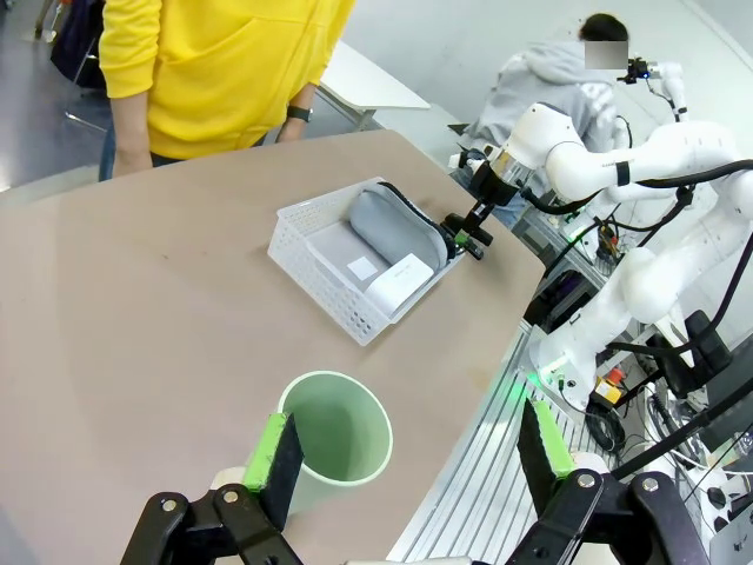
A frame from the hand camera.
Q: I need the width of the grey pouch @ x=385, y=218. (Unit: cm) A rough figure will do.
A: 10 centimeters
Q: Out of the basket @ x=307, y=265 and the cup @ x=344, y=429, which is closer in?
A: the cup
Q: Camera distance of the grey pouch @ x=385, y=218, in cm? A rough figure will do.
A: Roughly 70 centimeters from the viewpoint.
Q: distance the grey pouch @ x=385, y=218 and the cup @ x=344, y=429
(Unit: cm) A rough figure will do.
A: Straight line: 43 centimeters.
